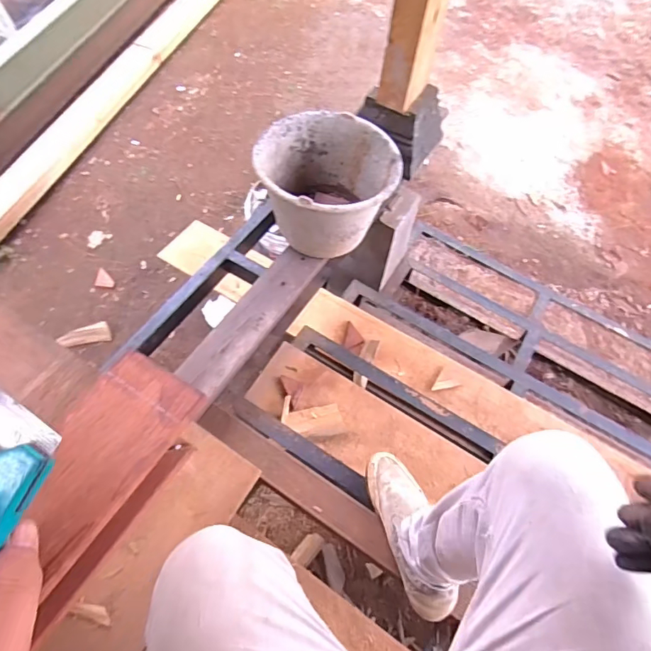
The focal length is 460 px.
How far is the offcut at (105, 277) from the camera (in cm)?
174.8
